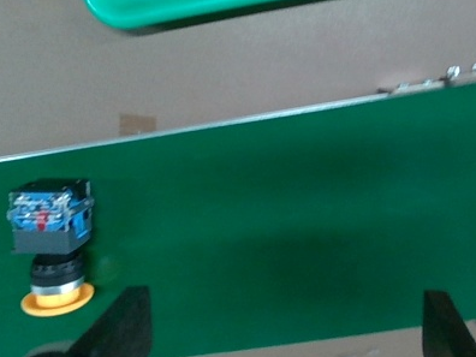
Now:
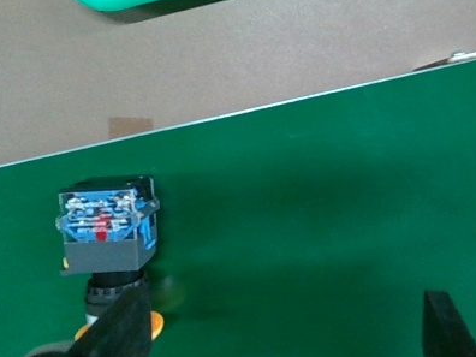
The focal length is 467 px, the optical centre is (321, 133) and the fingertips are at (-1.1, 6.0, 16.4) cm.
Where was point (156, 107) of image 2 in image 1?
[159, 107]
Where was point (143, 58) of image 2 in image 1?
[150, 66]
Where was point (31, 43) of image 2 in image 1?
[58, 49]
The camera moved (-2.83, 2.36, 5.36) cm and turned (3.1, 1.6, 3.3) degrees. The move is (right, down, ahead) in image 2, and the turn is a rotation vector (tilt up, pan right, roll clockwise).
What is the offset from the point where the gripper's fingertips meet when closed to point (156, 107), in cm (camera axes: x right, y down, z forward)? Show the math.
In image 1: (159, 107)
Lens distortion: small
Without the rotation = (159, 107) rotated by (-3.1, -1.6, -3.3) degrees = (144, 142)
Disparity in y = 142 - 107 = 35 px
Pixels from centre = 142 - 133 = 9 px
Depth = (focal length · move down - pixels from centre · move ahead) / disparity = (467 · 2.36 - 9 · 5.36) / 35 = (1102.12 - 48.24) / 35 = 1053.88 / 35 = 30.1 cm
Right of the camera = (x - centre x) · depth / focal length = (156 - 321) · 30.1 / 467 = -10.6 cm
Down from the camera = (y - centre y) · depth / focal length = (107 - 133) · 30.1 / 467 = -1.7 cm
From the fingertips = (right, down, depth) - fingertips = (-10.6, -1.7, 30.1) - (-1.1, 6.0, 16.4) = (-9.5, -7.7, 13.7) cm
Between the fingers? no
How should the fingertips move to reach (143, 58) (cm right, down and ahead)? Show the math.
In image 1: (150, 66)
Lens distortion: small
Without the rotation = (150, 66) rotated by (-3.1, -1.6, -3.3) degrees = (133, 101)
Disparity in y = 101 - 58 = 43 px
Pixels from centre = 101 - 133 = -32 px
Depth = (focal length · move down - pixels from centre · move ahead) / disparity = (467 · 2.36 - (-32) · 5.36) / 43 = (1102.12 - (-171.52)) / 43 = 1273.64 / 43 = 29.6 cm
Right of the camera = (x - centre x) · depth / focal length = (143 - 321) · 29.6 / 467 = -11.3 cm
Down from the camera = (y - centre y) · depth / focal length = (58 - 133) · 29.6 / 467 = -4.8 cm
From the fingertips = (right, down, depth) - fingertips = (-11.3, -4.8, 29.6) - (-1.1, 6.0, 16.4) = (-10.2, -10.8, 13.2) cm
Between the fingers? no
